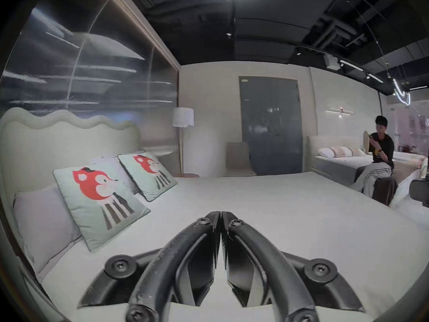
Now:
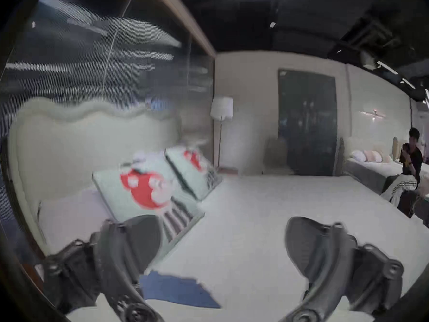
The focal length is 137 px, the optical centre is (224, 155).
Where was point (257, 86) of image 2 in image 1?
[219, 95]
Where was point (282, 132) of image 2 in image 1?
[245, 137]
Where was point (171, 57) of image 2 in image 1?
[134, 70]
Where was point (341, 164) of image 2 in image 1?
[308, 162]
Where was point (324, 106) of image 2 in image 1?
[287, 108]
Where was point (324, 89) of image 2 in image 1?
[287, 92]
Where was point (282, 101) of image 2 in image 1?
[244, 107]
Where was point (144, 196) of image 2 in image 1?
[90, 190]
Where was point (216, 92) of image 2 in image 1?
[180, 104]
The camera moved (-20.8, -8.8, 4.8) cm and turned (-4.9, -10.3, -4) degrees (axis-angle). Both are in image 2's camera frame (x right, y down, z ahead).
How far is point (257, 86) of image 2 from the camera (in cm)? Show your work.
Match in image 1: (219, 95)
Lens distortion: too large to triangulate
Estimated depth ≈ 260.2 cm
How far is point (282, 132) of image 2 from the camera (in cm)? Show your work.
Match in image 1: (245, 137)
Lens distortion: small
With the camera's turn undone = (245, 137) rotated by (4.9, 10.3, 4) degrees = (273, 126)
Parallax in x = 273 - 282 = -9 px, too small to triangulate
Estimated depth ≈ 267.3 cm
